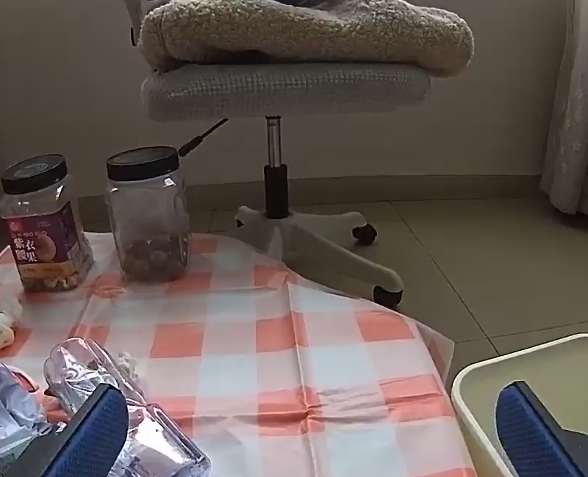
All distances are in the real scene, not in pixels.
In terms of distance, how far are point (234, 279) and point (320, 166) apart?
969 millimetres

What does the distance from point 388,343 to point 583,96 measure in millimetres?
1198

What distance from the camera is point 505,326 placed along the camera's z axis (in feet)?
2.864

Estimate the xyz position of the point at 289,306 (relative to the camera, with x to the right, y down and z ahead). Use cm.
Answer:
(-0.5, 7.6, 50.5)

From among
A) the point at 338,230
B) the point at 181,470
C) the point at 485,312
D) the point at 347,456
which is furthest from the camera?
the point at 338,230

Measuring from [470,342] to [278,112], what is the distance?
1.868 ft

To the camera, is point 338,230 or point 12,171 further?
point 338,230

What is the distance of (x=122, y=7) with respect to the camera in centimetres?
118.8

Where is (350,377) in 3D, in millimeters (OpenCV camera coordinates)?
(52, 128, 404)

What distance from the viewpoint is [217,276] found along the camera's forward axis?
0.578 meters

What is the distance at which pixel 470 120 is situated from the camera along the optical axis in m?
1.438

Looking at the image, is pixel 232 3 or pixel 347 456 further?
pixel 232 3

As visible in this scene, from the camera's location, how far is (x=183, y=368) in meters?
0.423

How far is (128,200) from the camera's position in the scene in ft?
1.729

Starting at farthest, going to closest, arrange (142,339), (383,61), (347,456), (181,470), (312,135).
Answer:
(312,135) → (383,61) → (142,339) → (347,456) → (181,470)

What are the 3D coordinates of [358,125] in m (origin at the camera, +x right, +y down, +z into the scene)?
(0.205, -0.366, 1.427)

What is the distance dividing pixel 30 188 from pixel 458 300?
0.867 m

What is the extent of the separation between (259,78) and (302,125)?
81.5 cm

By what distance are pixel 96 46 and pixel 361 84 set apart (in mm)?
986

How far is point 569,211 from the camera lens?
4.326 feet

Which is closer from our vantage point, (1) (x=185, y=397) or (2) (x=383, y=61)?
(1) (x=185, y=397)

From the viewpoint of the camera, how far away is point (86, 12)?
1.176 meters

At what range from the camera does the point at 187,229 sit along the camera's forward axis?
581mm
